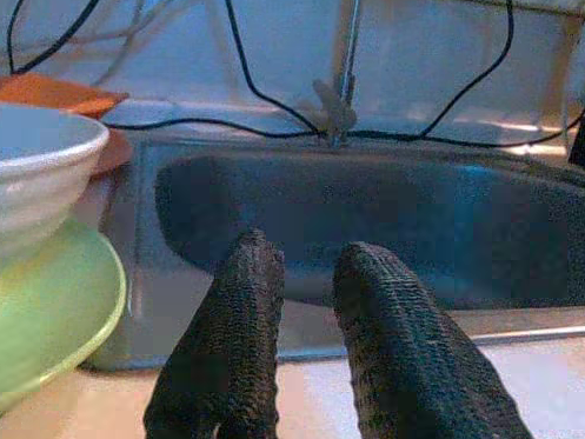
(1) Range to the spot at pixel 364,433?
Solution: 7 centimeters
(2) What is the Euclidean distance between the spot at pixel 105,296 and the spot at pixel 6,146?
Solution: 10 centimeters
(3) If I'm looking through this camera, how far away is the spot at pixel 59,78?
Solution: 53 centimeters
